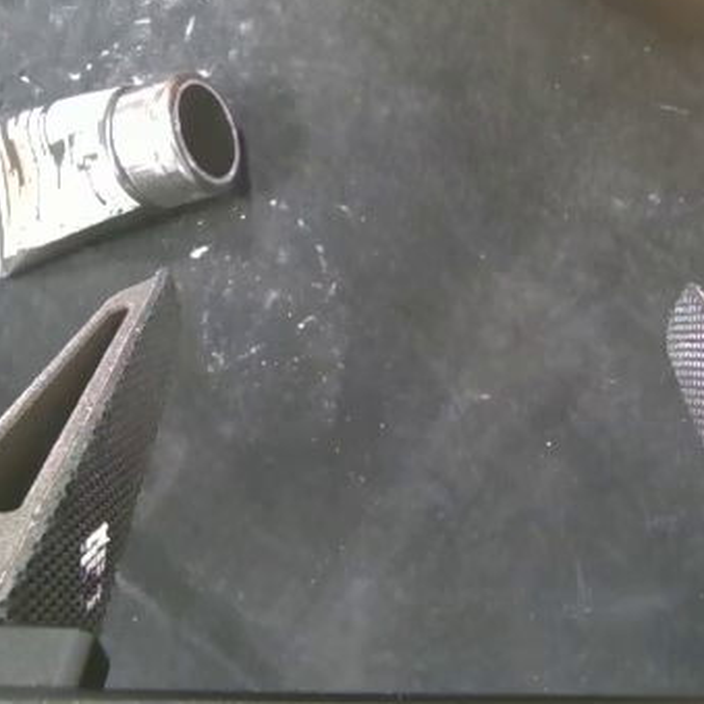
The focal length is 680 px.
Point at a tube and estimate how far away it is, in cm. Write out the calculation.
Pixel: (109, 167)
Edges: (96, 93), (120, 223)
Apparent size = sqrt((120 - 96)**2 + (223 - 93)**2) = 132 px
Actual size ~ 5.0 cm
Depth = focal length * actual size / apparent size = 680 * 5.0 / 132 = 25.8 cm
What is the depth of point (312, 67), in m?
0.28
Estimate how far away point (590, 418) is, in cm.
26.0
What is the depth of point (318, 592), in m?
0.28
